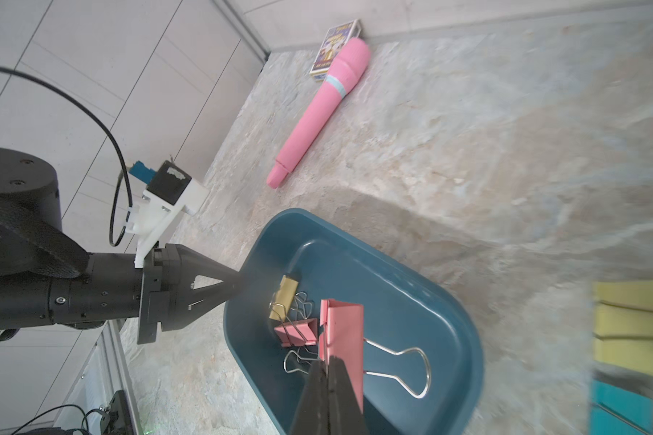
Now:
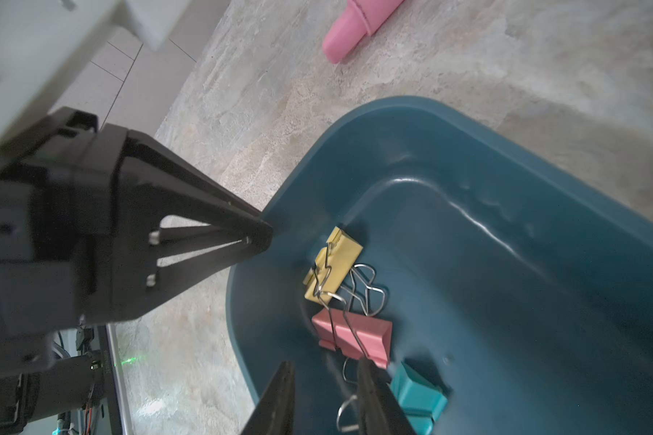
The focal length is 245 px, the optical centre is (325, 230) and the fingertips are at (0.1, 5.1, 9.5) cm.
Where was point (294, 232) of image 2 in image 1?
[260, 281]
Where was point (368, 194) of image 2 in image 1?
[297, 253]
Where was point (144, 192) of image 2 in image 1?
[190, 265]
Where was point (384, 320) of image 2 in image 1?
[312, 318]
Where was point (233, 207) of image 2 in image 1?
[223, 271]
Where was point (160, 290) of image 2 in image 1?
[193, 311]
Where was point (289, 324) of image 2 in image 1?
[263, 336]
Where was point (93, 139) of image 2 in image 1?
[167, 250]
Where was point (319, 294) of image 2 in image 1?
[277, 315]
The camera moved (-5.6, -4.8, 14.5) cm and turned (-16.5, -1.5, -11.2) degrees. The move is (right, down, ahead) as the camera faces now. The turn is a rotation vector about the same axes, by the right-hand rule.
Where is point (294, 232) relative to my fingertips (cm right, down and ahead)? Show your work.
Same point in image 1: (260, 281)
Lens distortion: small, but non-square pixels can throw off triangulation
Estimated depth ≈ 17.4 cm
Right of the camera = (x − centre x) × depth / focal length = (294 − 325) × 17.4 / 245 = -2.2 cm
Down from the camera = (y − centre y) × depth / focal length = (232 − 230) × 17.4 / 245 = 0.1 cm
Offset = (right, down, depth) − fingertips = (-2.2, 0.1, 17.4) − (0.1, 5.1, 9.5) = (-2.3, -5.0, 7.9) cm
Between the fingers? no
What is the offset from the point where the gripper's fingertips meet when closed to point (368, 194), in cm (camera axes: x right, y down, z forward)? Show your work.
Same point in image 1: (297, 253)
Lens distortion: small
Without the rotation = (297, 253) rotated by (16.5, 1.5, 11.2) degrees = (306, 177)
Parallax in x = 306 − 368 = -62 px
Pixels from centre = 306 − 325 = -19 px
Depth = (focal length × move right − pixels from centre × move ahead) / parallax = (245 × (-5.6) − (-19) × 14.5) / (-62) = (-1372 − (-275.5)) / (-62) = -1096.5 / (-62) = 17.7 cm
Right of the camera ≈ 3.1 cm
Down from the camera ≈ -2.4 cm
Offset = (right, down, depth) − fingertips = (3.1, -2.4, 17.7) − (0.1, 5.1, 9.5) = (3.0, -7.5, 8.2) cm
Between the fingers? no
